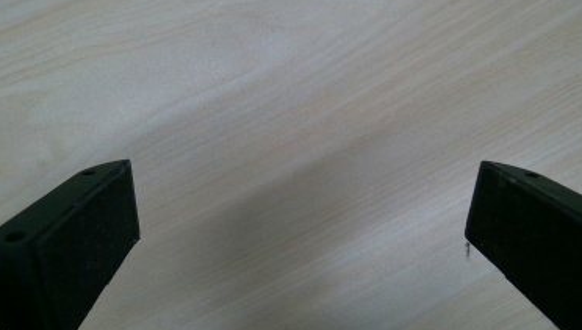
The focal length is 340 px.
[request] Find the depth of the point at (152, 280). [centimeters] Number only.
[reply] 13.5
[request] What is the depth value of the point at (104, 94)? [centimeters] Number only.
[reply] 13.9
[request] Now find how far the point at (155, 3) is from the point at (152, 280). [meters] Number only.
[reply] 0.117
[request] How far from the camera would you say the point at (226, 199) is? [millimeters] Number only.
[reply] 141
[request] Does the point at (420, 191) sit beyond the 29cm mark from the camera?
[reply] No.
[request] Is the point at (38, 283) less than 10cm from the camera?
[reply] Yes.
